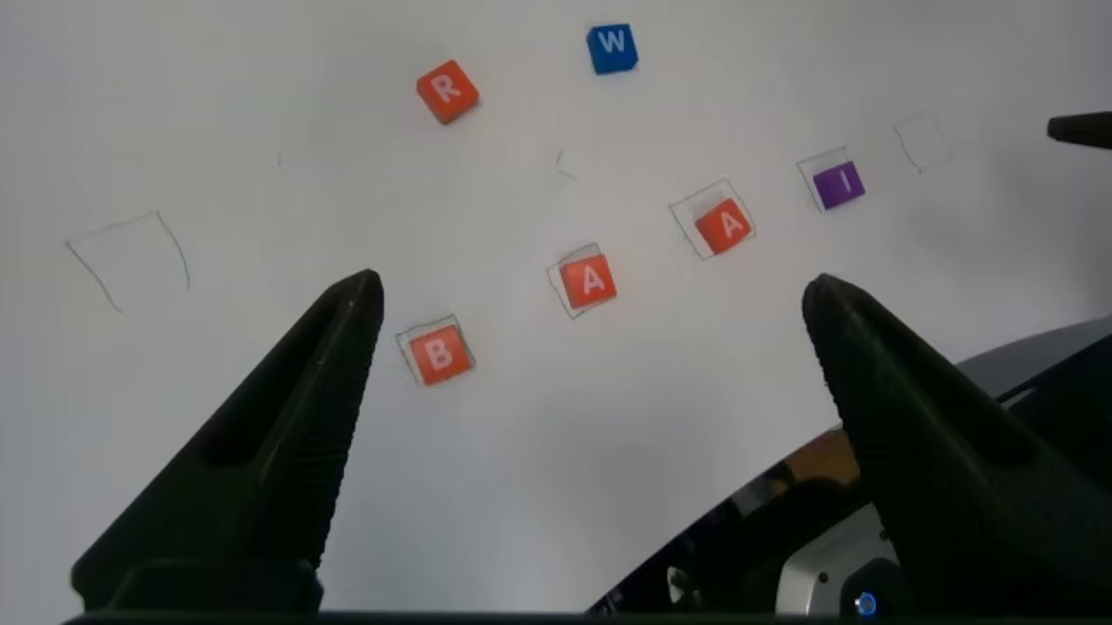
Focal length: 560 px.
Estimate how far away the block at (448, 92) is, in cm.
35.8
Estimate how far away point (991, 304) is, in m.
0.48
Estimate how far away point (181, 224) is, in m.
0.33
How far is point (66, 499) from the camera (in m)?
0.30
